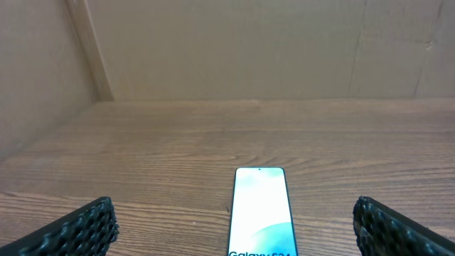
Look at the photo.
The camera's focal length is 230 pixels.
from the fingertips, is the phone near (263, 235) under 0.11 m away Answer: no
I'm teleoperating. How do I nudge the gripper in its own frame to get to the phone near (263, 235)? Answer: 0.040 m to the right, then 0.151 m down, then 0.110 m forward
